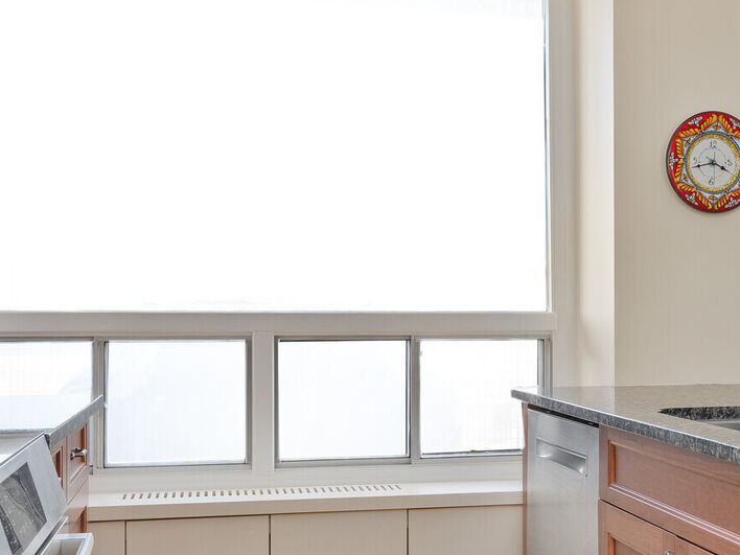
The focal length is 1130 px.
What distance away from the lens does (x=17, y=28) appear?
338 cm

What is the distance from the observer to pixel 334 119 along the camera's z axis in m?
3.50

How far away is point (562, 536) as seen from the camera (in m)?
2.72

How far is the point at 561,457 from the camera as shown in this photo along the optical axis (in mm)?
2714

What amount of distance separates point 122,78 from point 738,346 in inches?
78.1

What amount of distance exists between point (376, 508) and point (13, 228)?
1292mm

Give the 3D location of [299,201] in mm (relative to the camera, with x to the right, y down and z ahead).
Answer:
(-205, -227, 3468)

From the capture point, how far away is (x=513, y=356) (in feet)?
11.7

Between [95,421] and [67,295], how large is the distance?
1.23ft

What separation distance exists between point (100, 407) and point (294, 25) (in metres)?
1.33

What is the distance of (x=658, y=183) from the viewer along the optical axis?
3306mm

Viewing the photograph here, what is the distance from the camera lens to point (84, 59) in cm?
341

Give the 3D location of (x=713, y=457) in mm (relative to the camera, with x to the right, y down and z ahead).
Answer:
(580, 304, 1853)

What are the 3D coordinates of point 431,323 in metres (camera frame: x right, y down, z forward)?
(0.19, 0.14, 3.48)

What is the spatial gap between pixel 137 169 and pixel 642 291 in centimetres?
151

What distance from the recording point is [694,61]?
3332 millimetres

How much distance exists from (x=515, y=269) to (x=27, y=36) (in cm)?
157

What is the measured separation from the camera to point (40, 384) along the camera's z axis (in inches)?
132
